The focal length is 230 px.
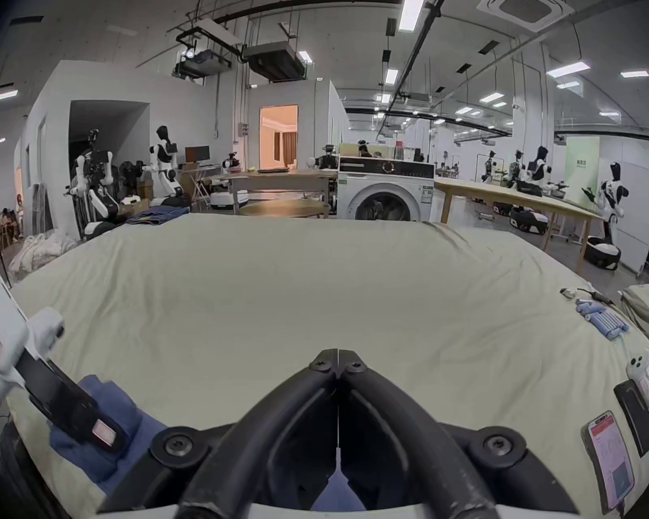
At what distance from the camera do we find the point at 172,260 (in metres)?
0.563

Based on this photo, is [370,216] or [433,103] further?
[433,103]

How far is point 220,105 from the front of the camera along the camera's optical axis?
483.0cm

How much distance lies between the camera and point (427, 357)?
0.285 meters

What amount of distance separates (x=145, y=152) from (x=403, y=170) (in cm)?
512.2

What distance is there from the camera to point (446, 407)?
0.208m

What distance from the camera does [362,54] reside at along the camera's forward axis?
5.946 metres

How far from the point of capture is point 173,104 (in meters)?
3.714

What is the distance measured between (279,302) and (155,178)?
5.162 m

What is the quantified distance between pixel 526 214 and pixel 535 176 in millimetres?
692

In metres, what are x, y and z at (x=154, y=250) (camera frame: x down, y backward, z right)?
(-0.025, -0.619, -0.553)

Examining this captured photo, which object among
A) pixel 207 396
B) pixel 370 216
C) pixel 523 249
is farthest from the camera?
pixel 370 216

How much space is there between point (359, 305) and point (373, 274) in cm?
12.6

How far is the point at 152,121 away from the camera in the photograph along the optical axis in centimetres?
335.1

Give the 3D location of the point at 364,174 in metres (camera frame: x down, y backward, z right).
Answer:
(-0.493, -1.268, 0.229)

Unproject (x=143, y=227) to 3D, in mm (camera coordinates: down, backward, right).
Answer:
(-139, -847, -837)

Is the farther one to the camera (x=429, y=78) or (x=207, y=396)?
(x=429, y=78)

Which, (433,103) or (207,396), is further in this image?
(433,103)

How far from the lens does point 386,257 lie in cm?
60.7

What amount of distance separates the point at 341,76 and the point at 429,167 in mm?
8344

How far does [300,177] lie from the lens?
4.801 feet

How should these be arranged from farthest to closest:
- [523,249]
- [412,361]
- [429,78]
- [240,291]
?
[429,78] → [523,249] → [240,291] → [412,361]

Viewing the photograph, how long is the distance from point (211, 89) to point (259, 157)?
8.089ft
